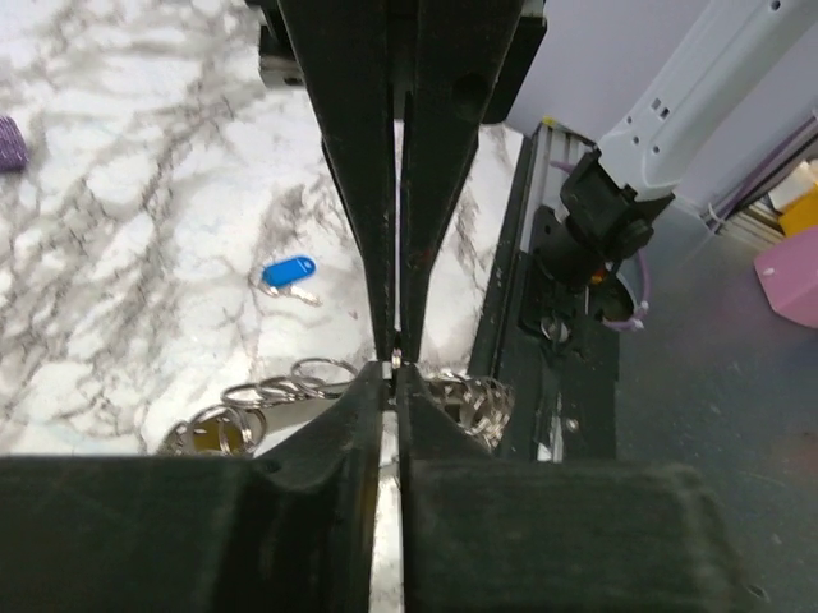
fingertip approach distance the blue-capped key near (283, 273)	211 mm
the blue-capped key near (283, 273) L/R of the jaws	left
